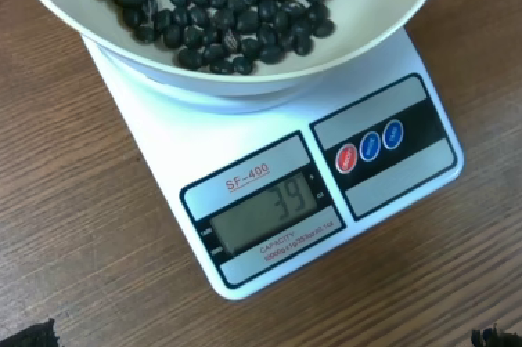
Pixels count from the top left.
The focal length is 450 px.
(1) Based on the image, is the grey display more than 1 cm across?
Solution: yep
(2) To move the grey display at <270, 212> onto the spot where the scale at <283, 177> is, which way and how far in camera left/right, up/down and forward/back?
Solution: right by 0.6 cm; up by 1.7 cm; forward by 0.0 cm
